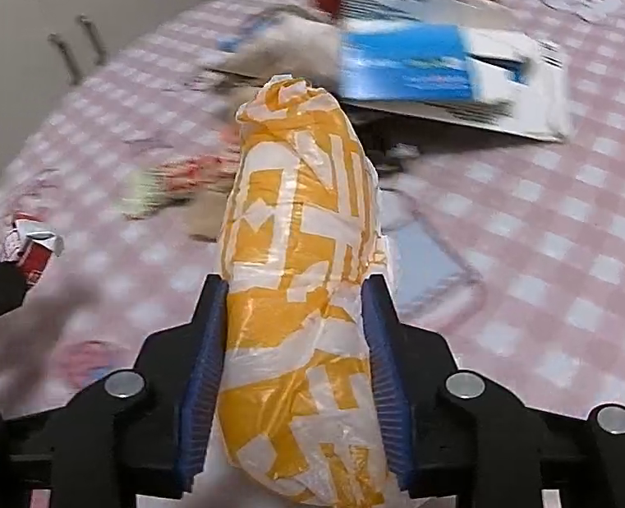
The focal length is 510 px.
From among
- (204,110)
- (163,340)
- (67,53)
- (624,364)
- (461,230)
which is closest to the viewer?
(163,340)

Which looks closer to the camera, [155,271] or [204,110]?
[155,271]

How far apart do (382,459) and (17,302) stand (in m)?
0.143

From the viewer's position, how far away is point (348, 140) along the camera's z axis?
14.2 centimetres

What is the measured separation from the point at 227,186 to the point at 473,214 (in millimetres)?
111

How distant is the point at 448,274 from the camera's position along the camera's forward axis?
0.193m

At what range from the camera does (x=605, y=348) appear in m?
0.156

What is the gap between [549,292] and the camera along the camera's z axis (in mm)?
177

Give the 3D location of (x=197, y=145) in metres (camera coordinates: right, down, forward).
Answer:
(-0.066, -0.061, 0.282)

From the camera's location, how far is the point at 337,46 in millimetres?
215

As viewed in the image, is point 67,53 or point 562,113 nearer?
point 562,113

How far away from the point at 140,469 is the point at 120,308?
157 millimetres

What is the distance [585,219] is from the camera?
0.634ft

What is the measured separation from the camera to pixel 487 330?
17.3 cm

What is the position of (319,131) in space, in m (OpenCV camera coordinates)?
(0.002, -0.033, 0.135)

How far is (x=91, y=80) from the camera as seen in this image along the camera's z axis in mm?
379

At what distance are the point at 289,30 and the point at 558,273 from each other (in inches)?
6.35

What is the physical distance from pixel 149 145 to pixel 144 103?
0.056 metres

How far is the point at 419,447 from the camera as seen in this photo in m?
0.073

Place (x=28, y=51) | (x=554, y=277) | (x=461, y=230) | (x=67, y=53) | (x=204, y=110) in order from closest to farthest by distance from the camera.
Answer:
1. (x=554, y=277)
2. (x=461, y=230)
3. (x=204, y=110)
4. (x=28, y=51)
5. (x=67, y=53)

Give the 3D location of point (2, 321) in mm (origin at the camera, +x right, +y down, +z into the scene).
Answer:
(-152, 40, 218)

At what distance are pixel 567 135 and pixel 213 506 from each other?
0.223 metres
